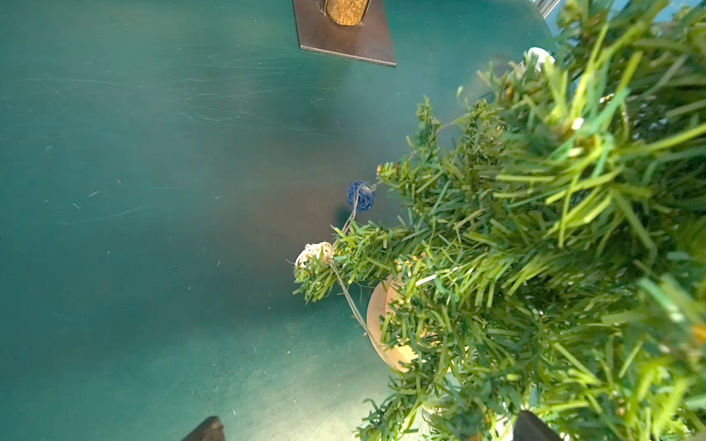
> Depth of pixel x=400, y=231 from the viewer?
Approx. 17.1 centimeters.
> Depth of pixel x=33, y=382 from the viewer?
Approx. 20.9 centimeters.
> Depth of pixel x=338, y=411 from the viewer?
Approx. 26.0 centimeters.
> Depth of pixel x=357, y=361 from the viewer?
Approx. 28.1 centimeters.
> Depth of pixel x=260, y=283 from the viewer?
Approx. 28.0 centimeters.
